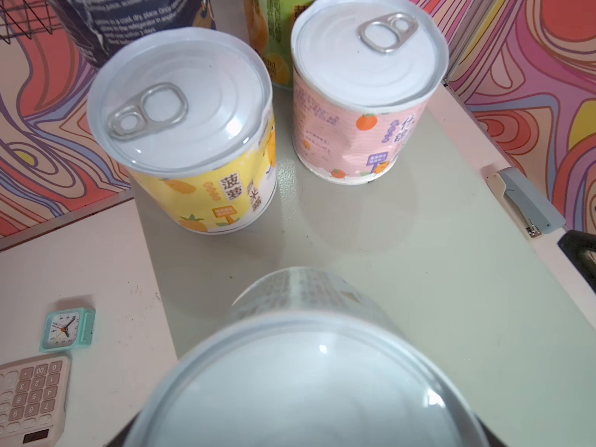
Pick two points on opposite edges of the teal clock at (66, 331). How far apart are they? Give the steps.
Physical size ≈ 6.3 cm
Edges: (64, 309), (69, 348)
Size in the image = √((69 − 64)² + (348 − 309)²) = 39 px
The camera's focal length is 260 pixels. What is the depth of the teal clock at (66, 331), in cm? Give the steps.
Depth = focal length × physical size / size in the image = 260 × 6.3 / 39 = 42.0 cm
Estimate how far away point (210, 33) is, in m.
0.123
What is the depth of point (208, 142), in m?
0.105
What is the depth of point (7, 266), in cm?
48.8
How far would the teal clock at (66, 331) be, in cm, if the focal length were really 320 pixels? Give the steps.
Depth = focal length × physical size / size in the image = 320 × 6.3 / 39 = 51.7 cm
